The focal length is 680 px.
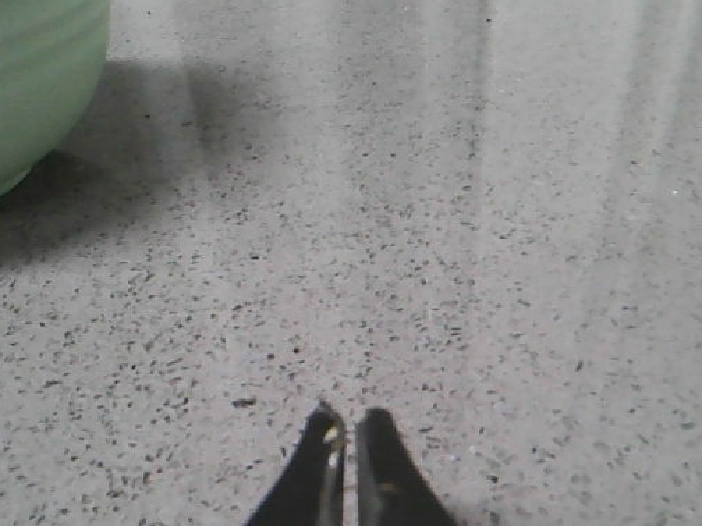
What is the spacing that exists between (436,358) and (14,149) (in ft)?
0.516

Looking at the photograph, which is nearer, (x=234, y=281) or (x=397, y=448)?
(x=397, y=448)

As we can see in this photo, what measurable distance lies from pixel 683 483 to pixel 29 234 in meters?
0.218

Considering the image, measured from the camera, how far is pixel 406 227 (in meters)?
0.237

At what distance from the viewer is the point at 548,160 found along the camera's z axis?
26.9 centimetres

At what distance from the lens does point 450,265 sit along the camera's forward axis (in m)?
0.218

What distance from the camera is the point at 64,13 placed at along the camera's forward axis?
0.716 ft

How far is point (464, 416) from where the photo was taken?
16.8 centimetres

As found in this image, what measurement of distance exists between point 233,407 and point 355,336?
0.040 m

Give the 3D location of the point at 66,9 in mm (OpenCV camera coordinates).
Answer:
(-90, -81, 219)

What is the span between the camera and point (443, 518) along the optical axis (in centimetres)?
8.1

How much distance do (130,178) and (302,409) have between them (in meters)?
0.147

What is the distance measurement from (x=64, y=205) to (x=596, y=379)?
7.80 inches

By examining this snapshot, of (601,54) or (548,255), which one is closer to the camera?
(548,255)

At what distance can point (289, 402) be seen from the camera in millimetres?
174

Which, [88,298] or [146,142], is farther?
[146,142]

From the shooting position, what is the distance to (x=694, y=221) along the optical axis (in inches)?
9.08

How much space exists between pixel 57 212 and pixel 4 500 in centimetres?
12.9

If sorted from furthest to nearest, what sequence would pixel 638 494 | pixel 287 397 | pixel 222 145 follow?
1. pixel 222 145
2. pixel 287 397
3. pixel 638 494

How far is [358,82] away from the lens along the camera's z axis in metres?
0.345

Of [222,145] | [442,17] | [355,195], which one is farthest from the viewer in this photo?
[442,17]

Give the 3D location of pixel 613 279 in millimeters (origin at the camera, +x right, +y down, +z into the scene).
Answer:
(80, 5, 208)

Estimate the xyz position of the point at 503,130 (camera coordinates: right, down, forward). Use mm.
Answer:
(65, -57, 293)
